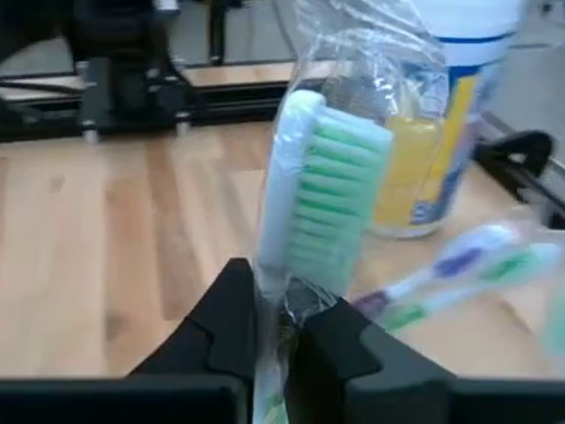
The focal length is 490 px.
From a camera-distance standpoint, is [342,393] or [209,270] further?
[209,270]

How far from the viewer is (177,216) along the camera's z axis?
449mm

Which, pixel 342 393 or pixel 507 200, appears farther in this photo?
pixel 507 200

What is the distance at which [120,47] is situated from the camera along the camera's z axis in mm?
501

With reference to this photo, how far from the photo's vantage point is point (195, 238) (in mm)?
427

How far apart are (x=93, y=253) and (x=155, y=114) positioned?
0.22 meters

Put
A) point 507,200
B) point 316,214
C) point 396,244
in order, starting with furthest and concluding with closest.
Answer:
1. point 507,200
2. point 396,244
3. point 316,214

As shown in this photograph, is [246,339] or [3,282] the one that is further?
[3,282]

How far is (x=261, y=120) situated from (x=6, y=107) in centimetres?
30.0

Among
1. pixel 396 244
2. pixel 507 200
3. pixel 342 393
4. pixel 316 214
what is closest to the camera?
pixel 342 393

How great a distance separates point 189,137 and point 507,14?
34.3 cm

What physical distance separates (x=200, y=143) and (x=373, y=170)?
49.4cm

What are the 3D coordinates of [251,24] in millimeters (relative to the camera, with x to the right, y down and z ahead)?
(-228, -1327, 3406)

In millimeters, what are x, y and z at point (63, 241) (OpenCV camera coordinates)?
(-192, 27, 406)

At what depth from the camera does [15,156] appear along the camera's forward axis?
1.649 ft

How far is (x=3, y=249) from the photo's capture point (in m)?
0.39

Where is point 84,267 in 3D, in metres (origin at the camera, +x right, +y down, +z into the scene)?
(-0.163, 0.046, 0.385)

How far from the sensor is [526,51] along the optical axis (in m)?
3.50

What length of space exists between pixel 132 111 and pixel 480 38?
14.62 inches

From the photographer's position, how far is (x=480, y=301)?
401mm

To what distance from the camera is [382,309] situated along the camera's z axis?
24.4 centimetres

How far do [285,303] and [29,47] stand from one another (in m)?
0.18

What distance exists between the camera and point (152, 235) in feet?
1.39
